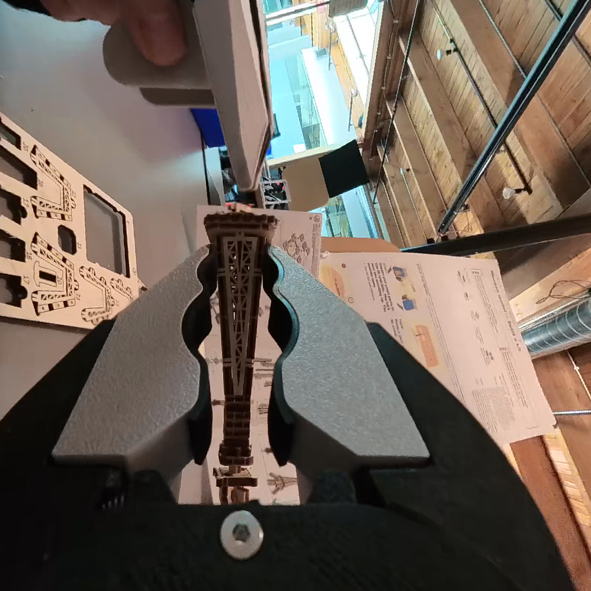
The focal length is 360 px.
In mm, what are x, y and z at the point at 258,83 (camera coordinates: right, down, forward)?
(-14, -76, 127)

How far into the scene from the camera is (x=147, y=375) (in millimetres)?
75

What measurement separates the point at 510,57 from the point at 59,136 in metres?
5.067

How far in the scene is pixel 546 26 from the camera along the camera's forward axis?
3.580 m

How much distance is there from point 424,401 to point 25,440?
0.076m

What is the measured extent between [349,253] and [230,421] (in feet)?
1.492

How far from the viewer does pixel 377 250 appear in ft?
1.922

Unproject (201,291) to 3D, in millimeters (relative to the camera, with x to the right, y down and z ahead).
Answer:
(-28, -1, 101)

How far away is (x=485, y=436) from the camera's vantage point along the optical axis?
0.243ft

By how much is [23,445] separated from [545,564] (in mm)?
82

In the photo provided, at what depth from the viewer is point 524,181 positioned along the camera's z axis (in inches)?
169.33

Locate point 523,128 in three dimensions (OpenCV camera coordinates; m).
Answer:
(2.106, -1.589, 3.764)

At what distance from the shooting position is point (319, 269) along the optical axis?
1.733 ft

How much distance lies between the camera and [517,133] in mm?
3808

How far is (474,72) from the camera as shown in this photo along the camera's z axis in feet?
15.461

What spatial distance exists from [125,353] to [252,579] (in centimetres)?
5.1

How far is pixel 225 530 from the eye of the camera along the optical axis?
0.169 ft

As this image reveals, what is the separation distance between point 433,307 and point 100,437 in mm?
581
